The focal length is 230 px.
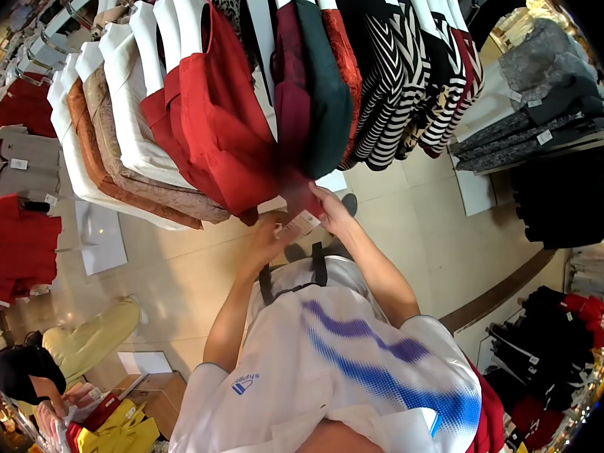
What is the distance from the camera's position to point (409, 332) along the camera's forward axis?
0.955 feet

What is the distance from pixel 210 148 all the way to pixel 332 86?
0.153 metres

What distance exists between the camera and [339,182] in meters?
1.387

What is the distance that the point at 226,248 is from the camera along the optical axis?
1172 mm

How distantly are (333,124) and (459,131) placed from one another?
201.2 centimetres

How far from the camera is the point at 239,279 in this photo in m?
0.412

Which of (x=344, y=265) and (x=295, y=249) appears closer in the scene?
(x=344, y=265)

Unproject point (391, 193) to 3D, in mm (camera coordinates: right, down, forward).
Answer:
(621, -227, 1523)

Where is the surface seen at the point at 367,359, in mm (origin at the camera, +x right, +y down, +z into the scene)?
(83, 162, 243)

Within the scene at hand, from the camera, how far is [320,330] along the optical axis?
318 millimetres

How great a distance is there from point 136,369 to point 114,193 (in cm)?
199.5

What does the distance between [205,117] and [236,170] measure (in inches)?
3.55

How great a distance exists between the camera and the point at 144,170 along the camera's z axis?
0.283 metres

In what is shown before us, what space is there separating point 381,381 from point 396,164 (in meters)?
1.529

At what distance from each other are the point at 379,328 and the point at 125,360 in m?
2.203

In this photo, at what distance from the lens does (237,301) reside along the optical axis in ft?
1.326

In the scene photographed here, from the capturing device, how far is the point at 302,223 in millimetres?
465

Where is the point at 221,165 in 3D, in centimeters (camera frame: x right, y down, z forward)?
(-9.2, -7.1, 25.1)

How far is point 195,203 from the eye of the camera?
0.500m
